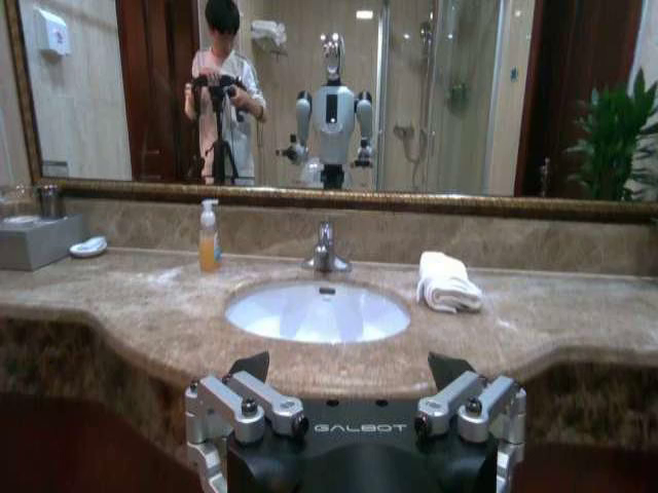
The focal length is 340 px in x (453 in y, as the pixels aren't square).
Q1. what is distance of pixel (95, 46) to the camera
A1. around 143.8 cm

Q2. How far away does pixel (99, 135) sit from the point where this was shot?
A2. around 149.3 cm

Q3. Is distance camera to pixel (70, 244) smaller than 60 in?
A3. yes

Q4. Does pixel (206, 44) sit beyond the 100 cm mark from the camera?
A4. yes

